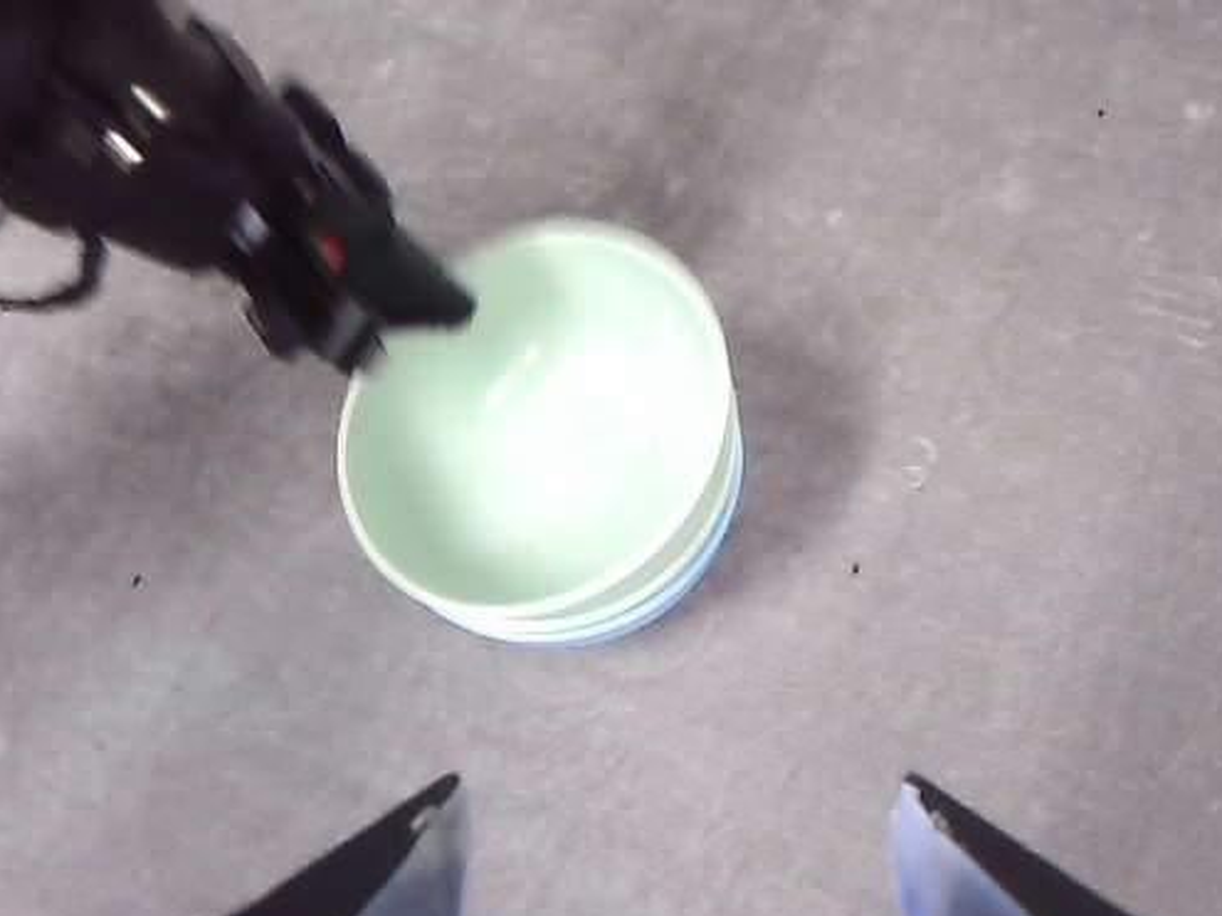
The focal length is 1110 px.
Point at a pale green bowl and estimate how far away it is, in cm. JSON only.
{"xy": [529, 450], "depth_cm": 43.8}
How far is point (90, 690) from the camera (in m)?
0.45
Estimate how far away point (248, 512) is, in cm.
47.6
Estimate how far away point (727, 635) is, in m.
0.42
